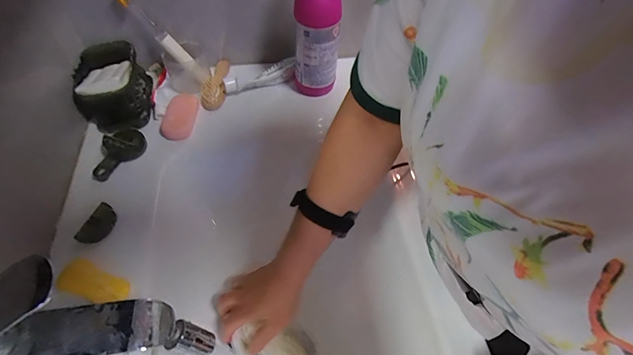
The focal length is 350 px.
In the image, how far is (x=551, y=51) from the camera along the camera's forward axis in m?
0.162

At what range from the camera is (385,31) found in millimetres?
273

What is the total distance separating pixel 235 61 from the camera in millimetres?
676

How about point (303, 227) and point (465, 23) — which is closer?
point (465, 23)

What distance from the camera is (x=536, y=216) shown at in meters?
0.170

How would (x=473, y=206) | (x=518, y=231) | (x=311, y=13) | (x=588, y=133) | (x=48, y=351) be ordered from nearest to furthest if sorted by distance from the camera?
(x=588, y=133) < (x=518, y=231) < (x=473, y=206) < (x=48, y=351) < (x=311, y=13)

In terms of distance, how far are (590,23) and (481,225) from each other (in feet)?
0.362

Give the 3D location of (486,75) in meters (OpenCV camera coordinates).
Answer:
(0.088, -0.053, 0.179)

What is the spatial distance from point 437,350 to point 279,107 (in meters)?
0.454

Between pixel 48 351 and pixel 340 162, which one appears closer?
pixel 48 351

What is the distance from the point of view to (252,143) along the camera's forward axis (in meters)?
0.596

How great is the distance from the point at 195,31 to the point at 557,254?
606 mm

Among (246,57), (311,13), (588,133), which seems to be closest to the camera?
(588,133)

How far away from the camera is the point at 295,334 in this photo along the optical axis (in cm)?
50.7

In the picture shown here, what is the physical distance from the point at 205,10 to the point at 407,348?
1.978 feet

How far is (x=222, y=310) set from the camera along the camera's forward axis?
0.490 metres

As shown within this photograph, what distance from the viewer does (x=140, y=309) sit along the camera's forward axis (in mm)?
291

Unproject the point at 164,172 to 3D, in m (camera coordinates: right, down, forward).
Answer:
(-0.233, -0.007, 0.530)

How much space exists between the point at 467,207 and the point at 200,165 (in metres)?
0.445

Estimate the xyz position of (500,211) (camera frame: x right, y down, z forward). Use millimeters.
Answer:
(99, 19, 187)

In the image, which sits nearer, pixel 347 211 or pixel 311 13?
pixel 347 211

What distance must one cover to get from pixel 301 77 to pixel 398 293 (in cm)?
38.7

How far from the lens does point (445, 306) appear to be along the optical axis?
46.7cm
